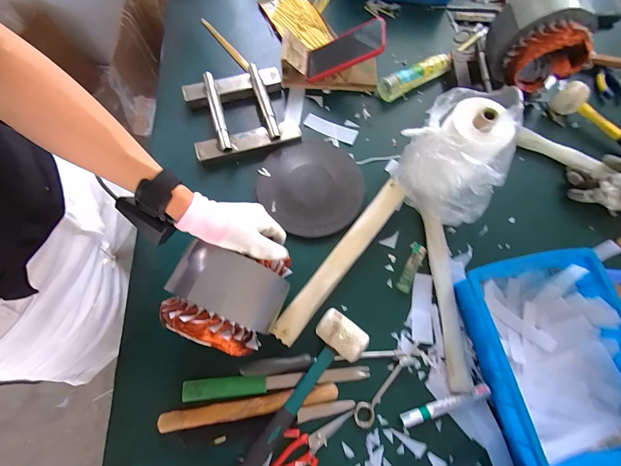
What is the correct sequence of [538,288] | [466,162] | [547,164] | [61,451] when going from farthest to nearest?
1. [61,451]
2. [547,164]
3. [538,288]
4. [466,162]

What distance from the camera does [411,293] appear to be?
0.487 meters

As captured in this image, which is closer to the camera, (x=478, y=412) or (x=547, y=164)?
(x=478, y=412)

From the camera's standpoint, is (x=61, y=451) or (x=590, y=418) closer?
(x=590, y=418)

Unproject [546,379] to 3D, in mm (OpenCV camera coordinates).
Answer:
(342, 212, 418)

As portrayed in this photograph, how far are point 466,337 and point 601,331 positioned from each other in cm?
17.9

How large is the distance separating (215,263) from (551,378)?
501mm

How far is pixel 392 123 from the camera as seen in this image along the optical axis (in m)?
0.606

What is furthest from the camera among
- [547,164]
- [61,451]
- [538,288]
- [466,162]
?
[61,451]

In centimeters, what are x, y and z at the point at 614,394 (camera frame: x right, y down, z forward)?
(43.7, 23.1, 41.4)

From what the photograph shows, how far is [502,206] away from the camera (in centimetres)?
58.8

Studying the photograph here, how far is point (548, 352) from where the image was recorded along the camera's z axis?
0.427 meters

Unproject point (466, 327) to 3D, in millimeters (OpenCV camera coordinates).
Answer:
(248, 150, 458)

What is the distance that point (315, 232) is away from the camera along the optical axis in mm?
502

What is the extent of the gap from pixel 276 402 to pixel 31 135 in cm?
42.4

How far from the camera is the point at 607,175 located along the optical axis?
0.548 meters

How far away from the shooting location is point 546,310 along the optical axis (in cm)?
44.8

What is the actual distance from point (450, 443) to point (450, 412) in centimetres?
3.8

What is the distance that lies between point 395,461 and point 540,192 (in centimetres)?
55.4

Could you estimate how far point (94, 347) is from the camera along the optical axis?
495 mm

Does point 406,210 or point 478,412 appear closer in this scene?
point 478,412

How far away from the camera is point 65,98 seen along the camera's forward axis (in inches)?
10.48

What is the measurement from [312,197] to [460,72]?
1.505 feet
